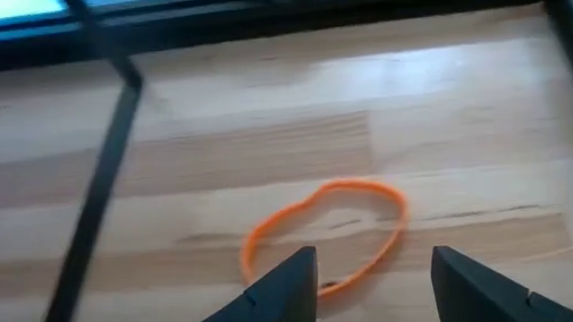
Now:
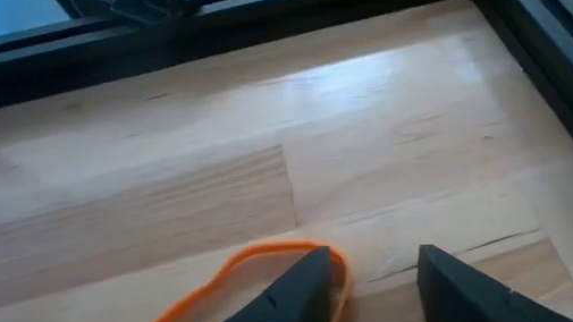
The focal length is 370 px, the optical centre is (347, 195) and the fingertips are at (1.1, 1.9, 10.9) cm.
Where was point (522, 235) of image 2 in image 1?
[541, 209]
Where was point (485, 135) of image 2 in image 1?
[531, 128]
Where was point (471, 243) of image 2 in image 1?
[502, 206]
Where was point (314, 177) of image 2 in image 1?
[389, 140]
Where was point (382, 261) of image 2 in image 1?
[433, 210]
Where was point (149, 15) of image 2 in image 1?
out of view
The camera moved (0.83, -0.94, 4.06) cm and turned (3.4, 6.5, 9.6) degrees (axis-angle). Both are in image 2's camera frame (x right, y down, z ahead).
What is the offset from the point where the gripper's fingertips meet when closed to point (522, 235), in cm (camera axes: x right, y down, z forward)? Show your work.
Same point in image 1: (541, 209)
Lens distortion: small
Corrected for the turn = (541, 209) rotated by (-3.4, -6.5, -9.6) degrees = (492, 202)
Disparity in y = 202 - 235 = -33 px
Pixels from centre = 202 - 195 = 7 px
Depth = (focal length * move down - pixels from centre * move ahead) / disparity = (370 * (-0.94) - 7 * 4.06) / (-33) = (-347.8 - 28.42) / (-33) = -376.22 / (-33) = 11.4 cm
Right of the camera = (x - centre x) * depth / focal length = (522 - 347) * 11.4 / 370 = 5.4 cm
Down from the camera = (y - centre y) * depth / focal length = (235 - 195) * 11.4 / 370 = 1.2 cm
From the fingertips = (right, down, depth) - fingertips = (5.4, 1.2, 11.4) - (1.1, 1.9, 10.9) = (4.3, -0.7, 0.5) cm
Between the fingers? maybe
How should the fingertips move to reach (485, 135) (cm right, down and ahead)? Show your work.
Same point in image 1: (531, 128)
Lens distortion: small, but the parallax is too slight for a reliable depth
Depth ≈ 12.4 cm
Right of the camera = (x - centre x) * depth / focal length = (485 - 347) * 12.4 / 370 = 4.6 cm
Down from the camera = (y - centre y) * depth / focal length = (135 - 195) * 12.4 / 370 = -2.0 cm
From the fingertips = (right, down, depth) - fingertips = (4.6, -2.0, 12.4) - (1.1, 1.9, 10.9) = (3.5, -3.9, 1.5) cm
Between the fingers? no
